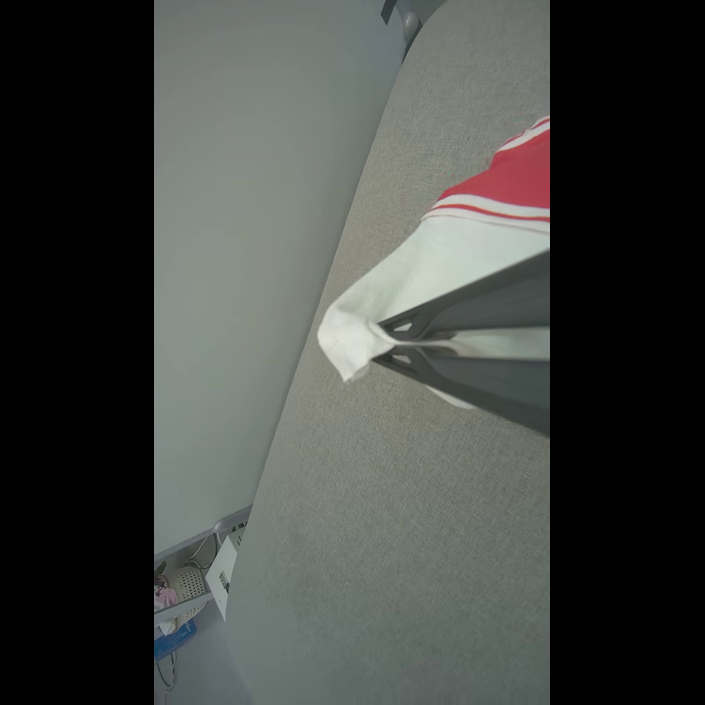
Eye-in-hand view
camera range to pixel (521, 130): 0.22m.
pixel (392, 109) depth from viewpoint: 0.32m.
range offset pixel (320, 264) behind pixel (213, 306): 0.12m.
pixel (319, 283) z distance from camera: 0.57m.
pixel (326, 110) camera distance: 0.41m.
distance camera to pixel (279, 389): 0.64m.
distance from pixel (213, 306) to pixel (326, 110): 0.36m.
